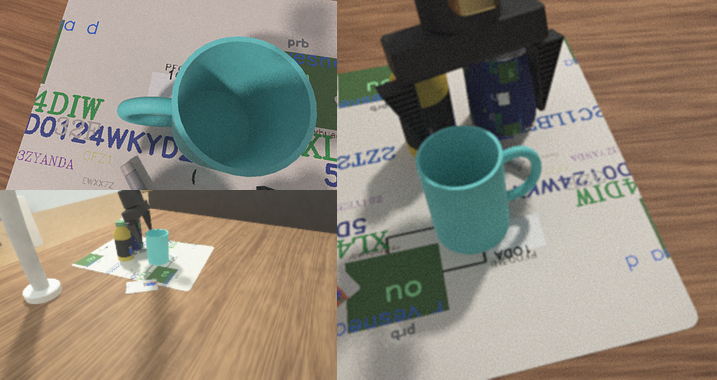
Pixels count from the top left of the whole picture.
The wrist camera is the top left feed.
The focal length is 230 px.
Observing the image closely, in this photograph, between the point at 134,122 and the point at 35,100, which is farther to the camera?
the point at 35,100

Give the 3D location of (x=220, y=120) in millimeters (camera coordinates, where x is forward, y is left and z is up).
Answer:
(201, -47, -23)

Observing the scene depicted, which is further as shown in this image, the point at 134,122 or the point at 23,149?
the point at 23,149

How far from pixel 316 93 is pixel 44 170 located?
255mm

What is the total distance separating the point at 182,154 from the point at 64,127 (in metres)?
0.109

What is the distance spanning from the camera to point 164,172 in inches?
7.64

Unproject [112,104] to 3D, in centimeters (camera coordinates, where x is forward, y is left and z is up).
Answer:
(21.1, 5.2, -0.9)

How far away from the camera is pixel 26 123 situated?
208 mm

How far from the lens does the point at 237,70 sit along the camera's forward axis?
0.157 meters

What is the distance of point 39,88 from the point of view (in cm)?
21.6

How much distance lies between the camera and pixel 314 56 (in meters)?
0.221

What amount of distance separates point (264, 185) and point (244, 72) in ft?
0.333

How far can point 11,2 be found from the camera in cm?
24.4

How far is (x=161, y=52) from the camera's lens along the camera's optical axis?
8.84 inches

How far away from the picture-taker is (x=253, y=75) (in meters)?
0.154

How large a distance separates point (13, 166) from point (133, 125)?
0.110 meters

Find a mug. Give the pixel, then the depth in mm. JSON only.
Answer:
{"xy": [235, 107], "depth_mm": 204}

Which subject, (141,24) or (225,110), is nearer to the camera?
(225,110)
